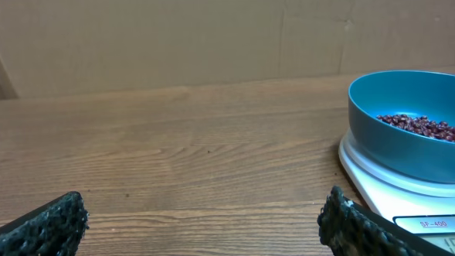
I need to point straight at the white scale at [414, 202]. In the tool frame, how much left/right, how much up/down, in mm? right 210 millimetres, then down 117 millimetres
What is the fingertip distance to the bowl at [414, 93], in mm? 378 millimetres
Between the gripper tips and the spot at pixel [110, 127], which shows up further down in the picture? the gripper tips
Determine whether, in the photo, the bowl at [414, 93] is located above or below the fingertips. above
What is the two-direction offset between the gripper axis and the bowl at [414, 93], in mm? right 280 millimetres, then down 47 millimetres
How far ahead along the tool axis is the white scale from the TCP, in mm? 119 millimetres
